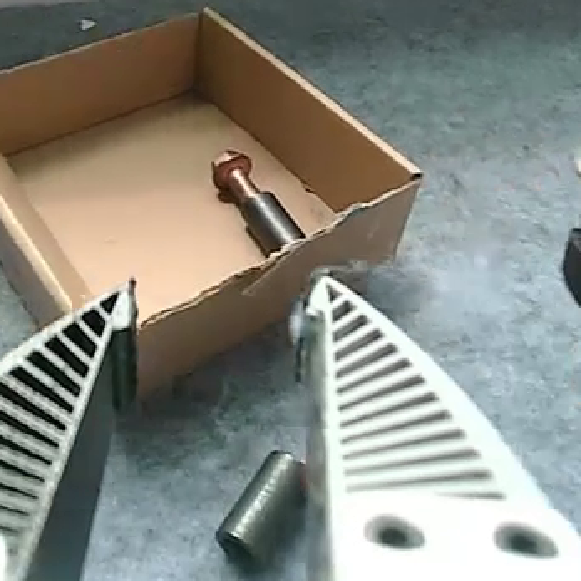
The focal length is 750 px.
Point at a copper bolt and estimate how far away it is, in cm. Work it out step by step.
Position in the image: (233, 166)
Edges: (227, 151), (240, 202)
Apparent size = sqrt((240 - 227)^2 + (202 - 151)^2) = 53 px
Real size: about 2.5 cm
Depth = focal length * real size / apparent size = 750 * 2.5 / 53 = 35.4 cm
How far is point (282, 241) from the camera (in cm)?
32.1
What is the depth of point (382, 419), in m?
0.092
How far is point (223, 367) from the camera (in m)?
0.294
